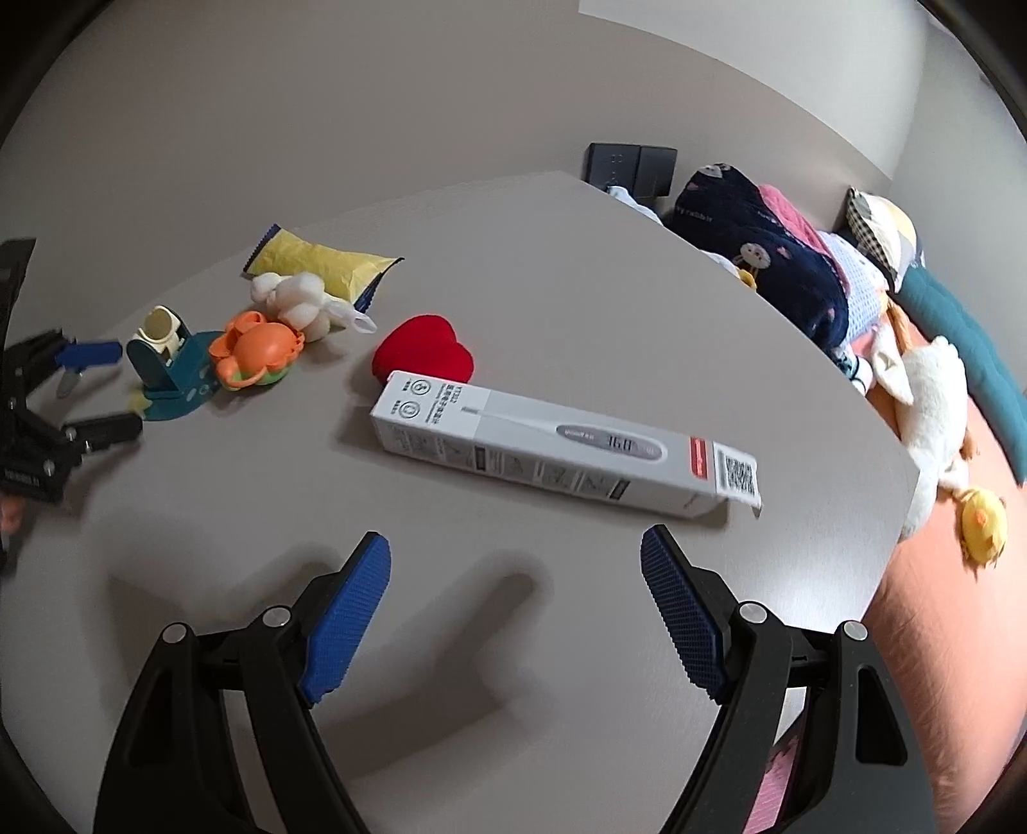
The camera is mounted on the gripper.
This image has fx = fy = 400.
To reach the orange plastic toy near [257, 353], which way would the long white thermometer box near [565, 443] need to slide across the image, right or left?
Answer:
left
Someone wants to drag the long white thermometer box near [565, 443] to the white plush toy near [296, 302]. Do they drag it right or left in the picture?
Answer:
left
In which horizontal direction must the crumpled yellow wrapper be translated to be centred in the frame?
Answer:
right
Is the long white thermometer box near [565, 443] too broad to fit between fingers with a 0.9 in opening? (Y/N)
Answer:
Y
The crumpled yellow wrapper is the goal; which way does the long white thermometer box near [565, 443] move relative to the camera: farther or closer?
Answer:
farther
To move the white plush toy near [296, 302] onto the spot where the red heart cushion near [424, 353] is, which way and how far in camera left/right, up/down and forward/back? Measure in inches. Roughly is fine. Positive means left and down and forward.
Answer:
-3, 1, 0
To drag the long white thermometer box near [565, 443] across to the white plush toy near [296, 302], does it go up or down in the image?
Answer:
up
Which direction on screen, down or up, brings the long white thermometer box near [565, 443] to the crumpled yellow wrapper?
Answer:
up
